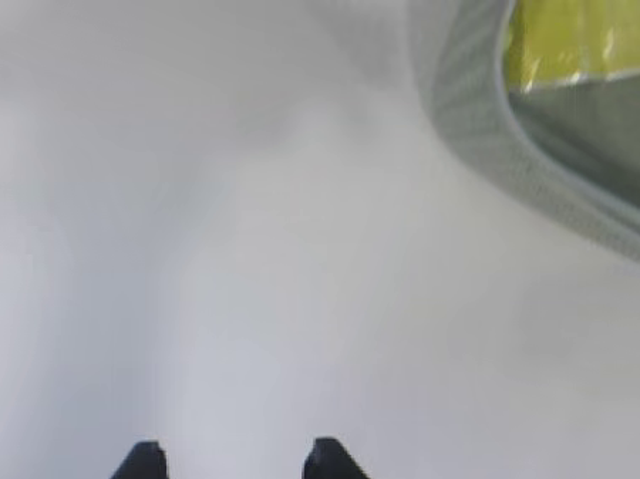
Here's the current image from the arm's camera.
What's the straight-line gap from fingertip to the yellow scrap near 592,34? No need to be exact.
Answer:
25 cm
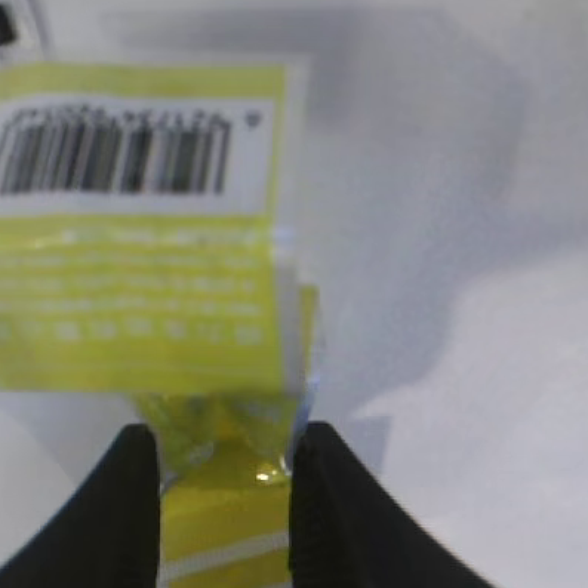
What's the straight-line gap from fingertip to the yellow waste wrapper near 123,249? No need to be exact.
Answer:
6 cm
